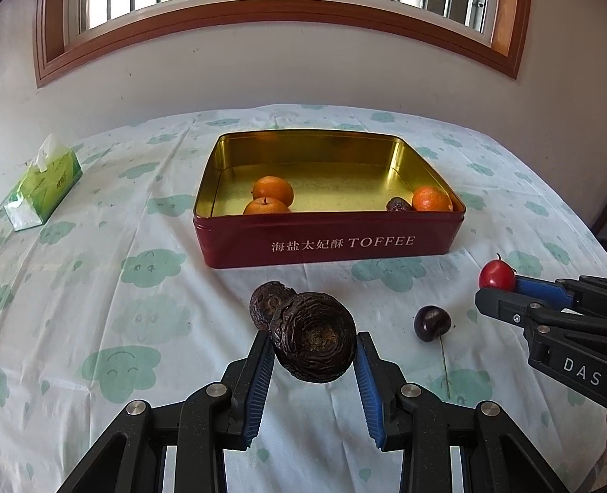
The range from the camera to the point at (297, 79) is 619 mm.
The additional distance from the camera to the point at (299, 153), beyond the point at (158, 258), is 118 mm.
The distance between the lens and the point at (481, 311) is 147 mm.
